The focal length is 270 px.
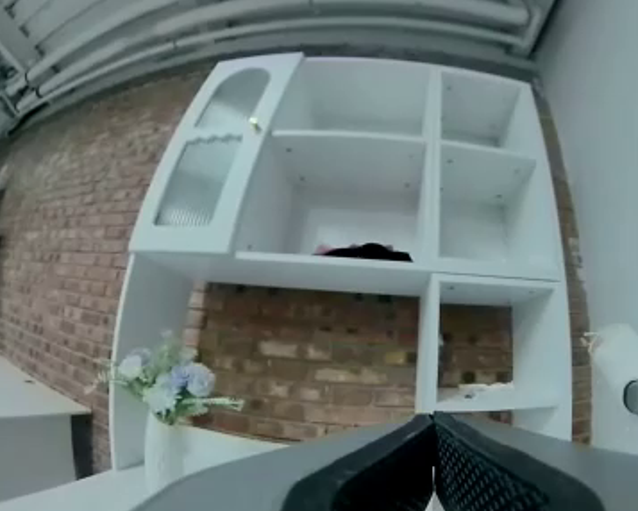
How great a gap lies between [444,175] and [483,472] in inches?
28.61

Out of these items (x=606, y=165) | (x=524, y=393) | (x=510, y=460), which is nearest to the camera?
(x=510, y=460)

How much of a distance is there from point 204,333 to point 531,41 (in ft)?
6.32

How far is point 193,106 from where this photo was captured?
2.514ft

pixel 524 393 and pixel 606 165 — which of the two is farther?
pixel 606 165

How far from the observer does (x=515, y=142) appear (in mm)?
630

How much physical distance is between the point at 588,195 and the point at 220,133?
115.4 centimetres

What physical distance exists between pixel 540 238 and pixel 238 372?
897 mm

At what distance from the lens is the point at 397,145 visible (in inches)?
23.91

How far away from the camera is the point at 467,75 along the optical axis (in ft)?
2.07

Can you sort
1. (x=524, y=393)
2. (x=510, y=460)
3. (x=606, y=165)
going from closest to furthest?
1. (x=510, y=460)
2. (x=524, y=393)
3. (x=606, y=165)

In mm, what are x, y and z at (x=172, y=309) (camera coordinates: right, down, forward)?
(-413, 141, 763)

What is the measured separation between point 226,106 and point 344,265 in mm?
578

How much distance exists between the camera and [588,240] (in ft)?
1.97

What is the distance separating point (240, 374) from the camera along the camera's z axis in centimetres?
79.1

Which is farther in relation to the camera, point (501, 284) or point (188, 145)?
point (188, 145)

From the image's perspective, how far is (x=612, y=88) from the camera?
18.48 inches

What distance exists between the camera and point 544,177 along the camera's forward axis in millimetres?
475

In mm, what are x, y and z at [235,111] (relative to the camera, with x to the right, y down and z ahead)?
(-241, -379, 725)

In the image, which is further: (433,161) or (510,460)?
(433,161)

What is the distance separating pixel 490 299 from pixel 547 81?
1228mm

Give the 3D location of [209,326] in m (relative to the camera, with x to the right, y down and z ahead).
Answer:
(-0.348, 0.211, 0.865)

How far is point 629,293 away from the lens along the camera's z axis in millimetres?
401
